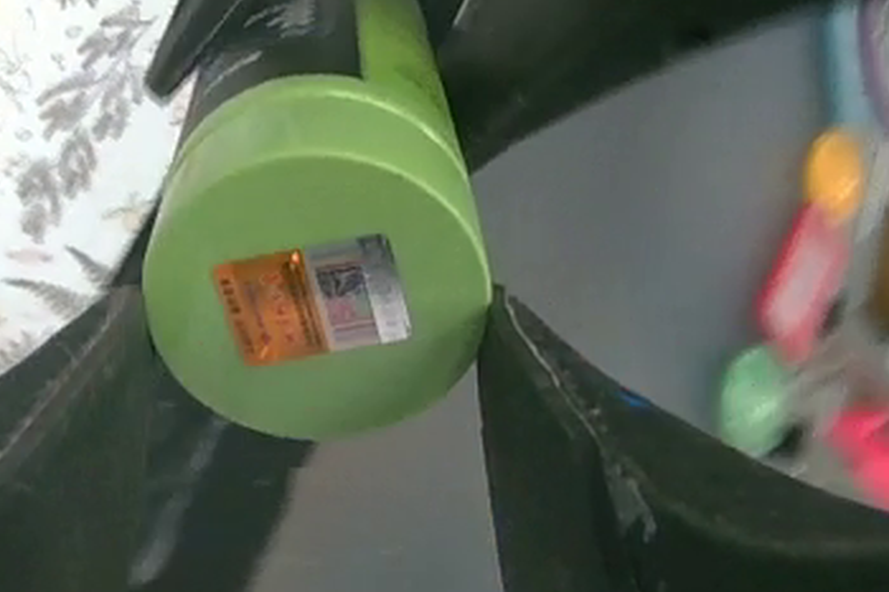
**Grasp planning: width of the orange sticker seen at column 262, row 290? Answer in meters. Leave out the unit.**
0.012

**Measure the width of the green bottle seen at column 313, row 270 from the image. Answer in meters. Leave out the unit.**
0.043

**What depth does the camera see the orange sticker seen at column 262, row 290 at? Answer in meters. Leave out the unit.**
0.138

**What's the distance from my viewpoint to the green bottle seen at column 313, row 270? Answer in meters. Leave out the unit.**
0.136

